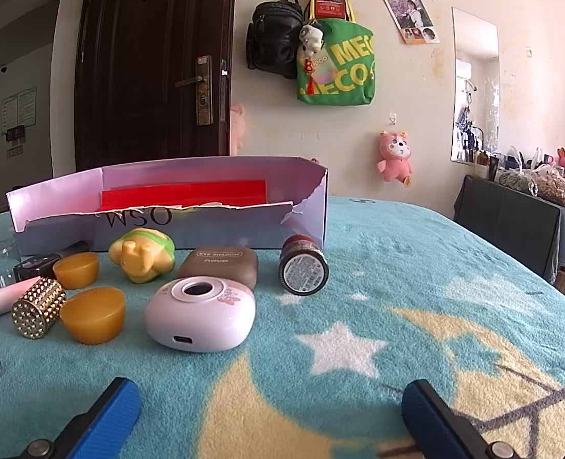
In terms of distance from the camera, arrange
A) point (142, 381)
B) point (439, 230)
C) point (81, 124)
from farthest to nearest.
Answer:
point (81, 124) → point (439, 230) → point (142, 381)

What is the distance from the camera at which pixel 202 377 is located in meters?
0.114

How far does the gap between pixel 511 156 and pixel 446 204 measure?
1.597ft

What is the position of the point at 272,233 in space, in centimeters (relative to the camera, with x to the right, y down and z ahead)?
(-0.8, 0.3, 25.8)

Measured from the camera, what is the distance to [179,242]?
257 mm

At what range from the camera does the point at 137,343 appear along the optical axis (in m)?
0.133

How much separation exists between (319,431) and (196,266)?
0.409ft

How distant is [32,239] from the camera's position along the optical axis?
23.9 centimetres

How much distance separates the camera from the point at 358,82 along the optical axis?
45.73 inches

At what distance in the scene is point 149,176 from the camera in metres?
0.446

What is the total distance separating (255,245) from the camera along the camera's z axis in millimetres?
264

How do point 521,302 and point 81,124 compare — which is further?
point 81,124

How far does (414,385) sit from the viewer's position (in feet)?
0.302

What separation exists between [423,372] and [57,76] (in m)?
1.882

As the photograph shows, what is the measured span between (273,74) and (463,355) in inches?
54.31

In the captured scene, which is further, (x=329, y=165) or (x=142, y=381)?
(x=329, y=165)

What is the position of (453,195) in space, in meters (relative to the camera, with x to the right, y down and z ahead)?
(0.865, -0.207, 1.443)

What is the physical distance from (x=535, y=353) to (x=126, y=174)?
0.519m

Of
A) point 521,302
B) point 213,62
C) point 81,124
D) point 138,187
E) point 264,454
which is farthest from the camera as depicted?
point 81,124

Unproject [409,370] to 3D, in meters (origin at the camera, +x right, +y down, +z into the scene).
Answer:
(0.057, 0.059, 0.121)

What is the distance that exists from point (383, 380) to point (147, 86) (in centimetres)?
127.4

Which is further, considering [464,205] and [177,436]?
[464,205]

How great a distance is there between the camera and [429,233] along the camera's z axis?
1.163 feet
